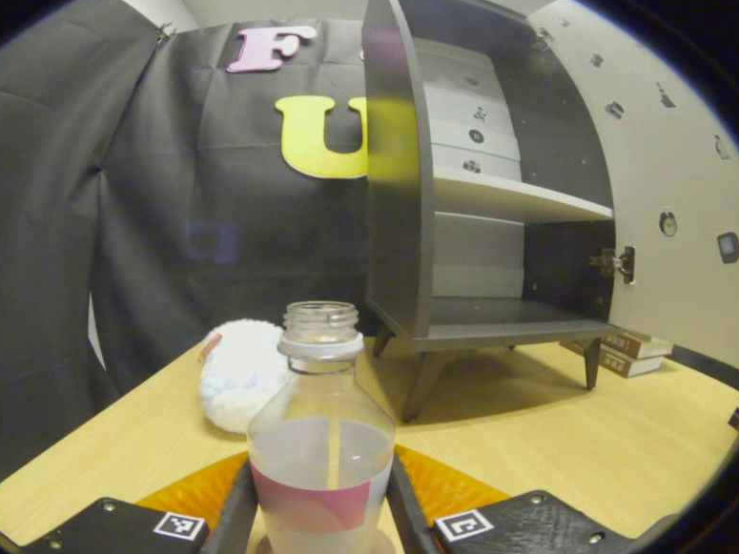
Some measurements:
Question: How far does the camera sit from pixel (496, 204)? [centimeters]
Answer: ~45.8 centimeters

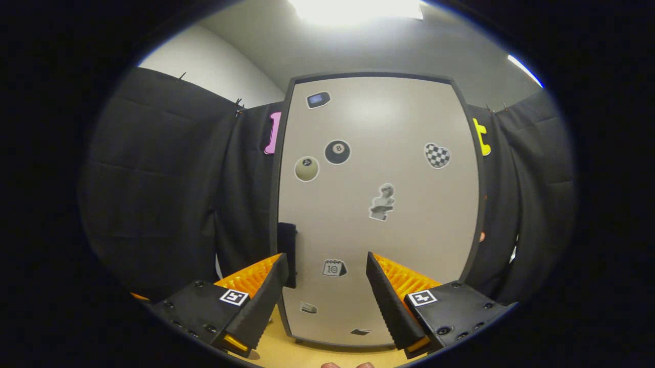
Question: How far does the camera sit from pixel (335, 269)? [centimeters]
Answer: ~25.4 centimeters

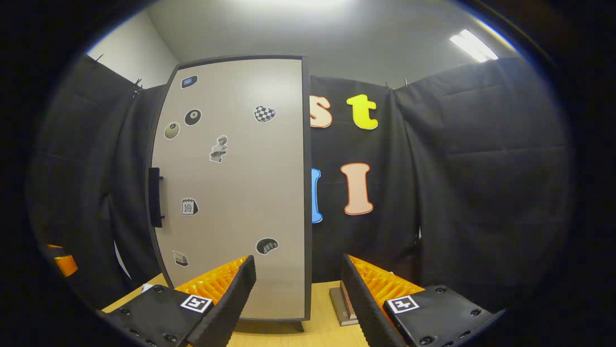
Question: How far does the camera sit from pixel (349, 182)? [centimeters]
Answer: ~104.7 centimeters

